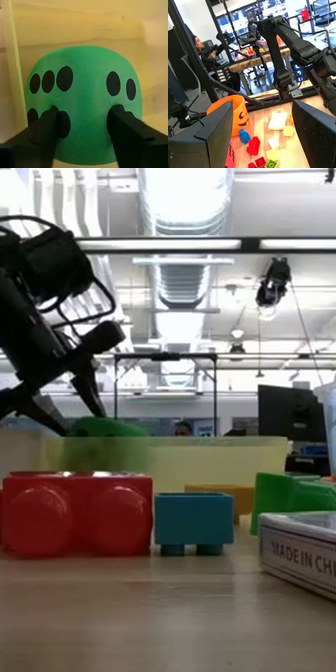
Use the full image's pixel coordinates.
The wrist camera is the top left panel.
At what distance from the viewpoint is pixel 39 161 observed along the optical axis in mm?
60

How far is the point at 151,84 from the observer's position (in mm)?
281

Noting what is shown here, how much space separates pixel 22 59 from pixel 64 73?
7.7 cm

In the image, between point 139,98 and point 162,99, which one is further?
point 162,99

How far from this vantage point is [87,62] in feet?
0.32

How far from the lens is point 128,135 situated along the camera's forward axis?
0.234 feet

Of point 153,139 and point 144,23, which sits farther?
point 144,23

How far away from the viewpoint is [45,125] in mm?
74

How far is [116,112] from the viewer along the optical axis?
91mm

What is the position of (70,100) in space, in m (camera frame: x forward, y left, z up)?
(0.093, 0.009, -0.010)

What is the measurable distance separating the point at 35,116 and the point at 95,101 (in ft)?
0.15

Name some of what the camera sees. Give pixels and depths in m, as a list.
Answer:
- green die (83, 102): 0.092 m

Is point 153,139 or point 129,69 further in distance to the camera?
point 129,69

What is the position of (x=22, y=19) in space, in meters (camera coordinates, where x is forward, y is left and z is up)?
(0.153, 0.065, 0.068)

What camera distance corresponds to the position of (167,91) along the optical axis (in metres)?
0.26

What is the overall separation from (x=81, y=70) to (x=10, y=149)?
0.216ft

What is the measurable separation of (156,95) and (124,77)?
7.85 inches

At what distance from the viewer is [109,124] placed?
3.66 inches
